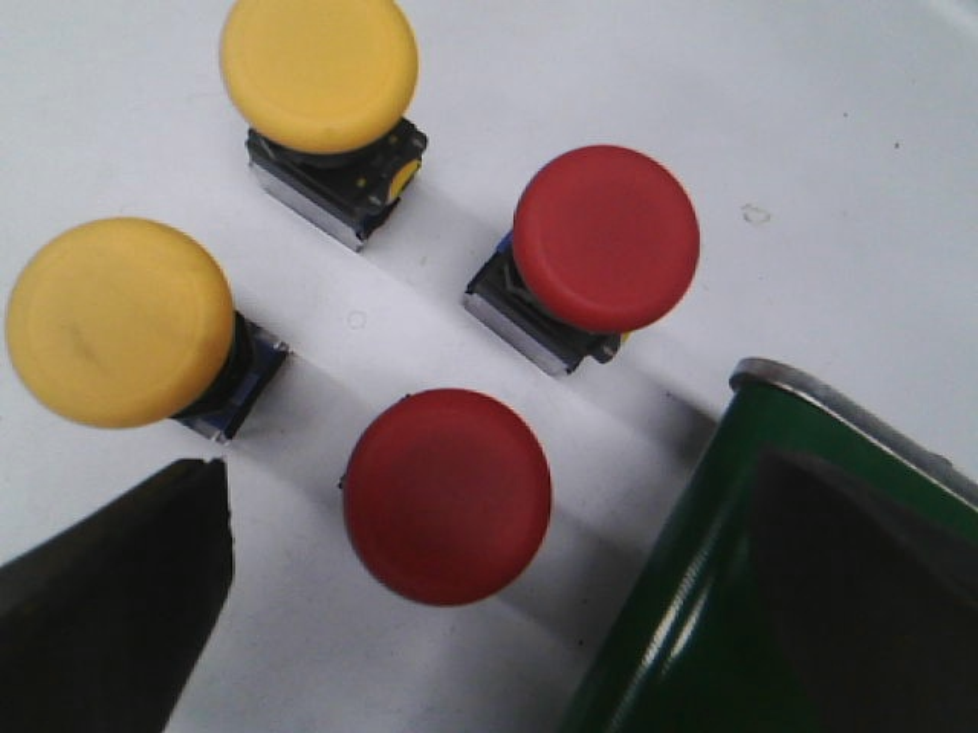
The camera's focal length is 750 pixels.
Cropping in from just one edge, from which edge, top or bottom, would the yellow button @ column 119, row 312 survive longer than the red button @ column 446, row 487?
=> Bottom
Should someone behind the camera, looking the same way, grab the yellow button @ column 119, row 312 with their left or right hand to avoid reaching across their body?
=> Left
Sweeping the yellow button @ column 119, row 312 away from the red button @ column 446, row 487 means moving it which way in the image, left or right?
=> Left
